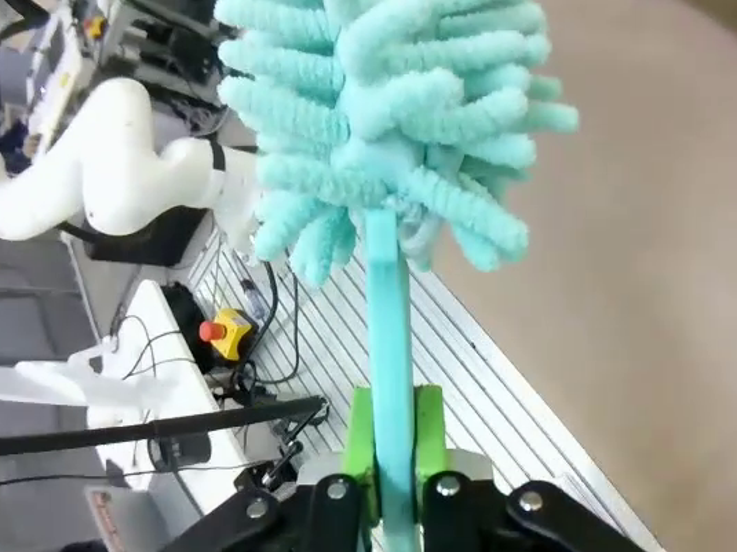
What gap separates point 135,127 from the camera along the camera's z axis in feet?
2.17

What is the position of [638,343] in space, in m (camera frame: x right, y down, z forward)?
(0.262, 0.065, 0.433)

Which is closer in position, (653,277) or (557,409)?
(653,277)

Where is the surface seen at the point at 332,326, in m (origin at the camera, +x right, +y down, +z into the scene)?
(-0.062, 0.088, 0.855)

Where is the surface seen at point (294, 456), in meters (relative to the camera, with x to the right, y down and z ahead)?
(-0.140, 0.334, 0.877)

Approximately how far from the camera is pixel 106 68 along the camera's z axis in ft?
6.16

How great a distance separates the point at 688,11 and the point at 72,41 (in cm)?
242.7

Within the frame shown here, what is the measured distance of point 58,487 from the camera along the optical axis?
2.72 metres

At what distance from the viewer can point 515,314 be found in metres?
0.52

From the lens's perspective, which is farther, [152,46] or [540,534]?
[152,46]

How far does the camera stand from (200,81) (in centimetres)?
224.1

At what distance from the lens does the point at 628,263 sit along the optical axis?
0.44 metres

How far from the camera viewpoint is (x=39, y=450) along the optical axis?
0.39 m

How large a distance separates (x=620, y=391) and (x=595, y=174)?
223mm

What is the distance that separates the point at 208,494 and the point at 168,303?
419 mm

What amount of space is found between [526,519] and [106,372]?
1.27 m

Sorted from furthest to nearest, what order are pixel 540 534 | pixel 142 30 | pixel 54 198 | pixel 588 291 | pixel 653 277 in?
pixel 142 30
pixel 54 198
pixel 588 291
pixel 653 277
pixel 540 534

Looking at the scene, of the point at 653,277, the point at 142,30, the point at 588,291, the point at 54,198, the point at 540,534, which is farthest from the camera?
the point at 142,30

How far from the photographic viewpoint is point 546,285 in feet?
1.63

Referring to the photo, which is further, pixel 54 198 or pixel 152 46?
pixel 152 46

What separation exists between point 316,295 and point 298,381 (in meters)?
0.17

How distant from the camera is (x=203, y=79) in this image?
2.23 m

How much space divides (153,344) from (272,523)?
1016mm
